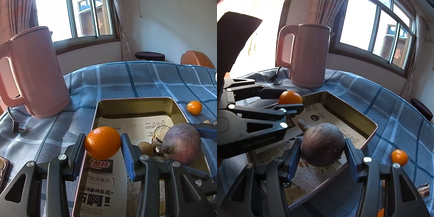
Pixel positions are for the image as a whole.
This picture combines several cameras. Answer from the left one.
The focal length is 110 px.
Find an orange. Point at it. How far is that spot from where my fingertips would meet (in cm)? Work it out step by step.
Where the fingertips would meet: at (102, 136), depth ≈ 13.1 cm
Orange: at (103, 143), depth ≈ 9.9 cm
Forward = object depth − fingertip depth = 9.9 − 13.1 = -3.2 cm
Right of the fingertips ≈ 0.1 cm
Down from the fingertips ≈ -0.2 cm
Distance = √(forward² + right² + down²) = √((-3.2)² + 0.1² + (-0.2)²) = 3.2 cm
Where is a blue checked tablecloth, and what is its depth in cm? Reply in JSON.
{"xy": [118, 81], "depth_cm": 33.7}
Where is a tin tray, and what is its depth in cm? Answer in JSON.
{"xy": [135, 103], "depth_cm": 20.4}
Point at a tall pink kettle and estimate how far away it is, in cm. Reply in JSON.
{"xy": [32, 70], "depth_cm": 20.2}
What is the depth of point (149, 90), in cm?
30.0
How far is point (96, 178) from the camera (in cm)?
12.3
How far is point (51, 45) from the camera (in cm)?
22.5
